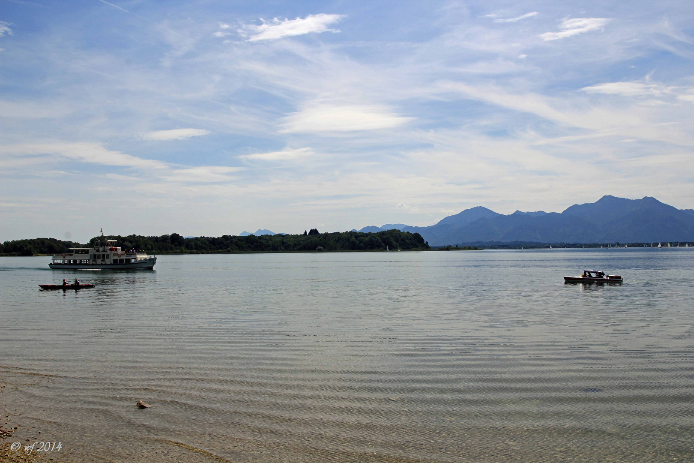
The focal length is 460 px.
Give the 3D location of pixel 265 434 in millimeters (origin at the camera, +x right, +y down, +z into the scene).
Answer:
(-1936, 4802, 10922)

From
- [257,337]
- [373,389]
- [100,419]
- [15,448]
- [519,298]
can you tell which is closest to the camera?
[15,448]

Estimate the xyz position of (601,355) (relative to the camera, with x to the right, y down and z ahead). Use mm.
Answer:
(10553, 5139, 19078)

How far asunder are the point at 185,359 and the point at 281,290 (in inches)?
1380

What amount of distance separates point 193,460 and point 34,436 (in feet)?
14.4

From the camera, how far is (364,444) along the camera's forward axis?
10.2 metres

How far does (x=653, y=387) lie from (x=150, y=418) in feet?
49.1

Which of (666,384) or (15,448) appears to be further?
(666,384)

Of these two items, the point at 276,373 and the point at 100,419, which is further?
the point at 276,373

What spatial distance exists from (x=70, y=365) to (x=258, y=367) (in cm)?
747

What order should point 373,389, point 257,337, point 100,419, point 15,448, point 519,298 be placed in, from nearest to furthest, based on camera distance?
point 15,448 → point 100,419 → point 373,389 → point 257,337 → point 519,298

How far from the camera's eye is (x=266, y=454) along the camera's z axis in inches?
386

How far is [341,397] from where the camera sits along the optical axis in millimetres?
13695

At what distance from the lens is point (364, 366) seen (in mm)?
17469

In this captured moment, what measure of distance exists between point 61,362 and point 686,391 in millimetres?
22448

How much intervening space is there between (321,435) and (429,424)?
108 inches

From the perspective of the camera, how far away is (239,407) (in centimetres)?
1282

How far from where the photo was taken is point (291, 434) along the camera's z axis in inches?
429

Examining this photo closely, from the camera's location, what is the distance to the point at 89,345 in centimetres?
2223

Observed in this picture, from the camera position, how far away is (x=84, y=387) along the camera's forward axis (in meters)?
14.8

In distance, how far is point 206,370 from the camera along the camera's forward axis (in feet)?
55.9

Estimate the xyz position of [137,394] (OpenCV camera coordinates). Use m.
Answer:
(-6.38, 4.97, 14.03)

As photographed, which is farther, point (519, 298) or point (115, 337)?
point (519, 298)
